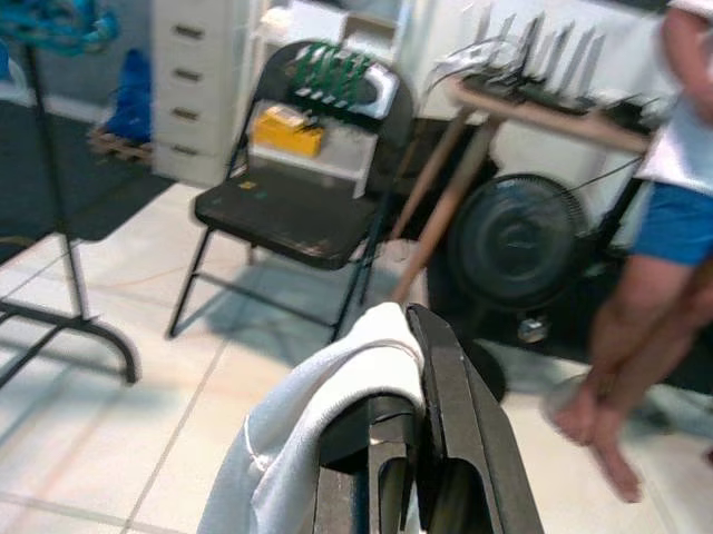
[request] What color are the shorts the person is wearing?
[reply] Blue
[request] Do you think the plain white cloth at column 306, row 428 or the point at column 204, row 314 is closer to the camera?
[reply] The plain white cloth at column 306, row 428 is closest.
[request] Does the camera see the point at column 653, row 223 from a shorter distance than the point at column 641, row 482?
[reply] Yes
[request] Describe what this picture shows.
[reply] A gripper holds a white cloth above a tiled floor, with a folding chair, a fan, a table and a barefoot person in the background.
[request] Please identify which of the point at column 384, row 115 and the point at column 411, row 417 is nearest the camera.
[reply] The closer one is the point at column 411, row 417.
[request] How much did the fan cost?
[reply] I can't tell the fan's price from the photo.
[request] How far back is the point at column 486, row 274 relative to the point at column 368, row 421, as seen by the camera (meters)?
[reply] Close to 0.959 metres.
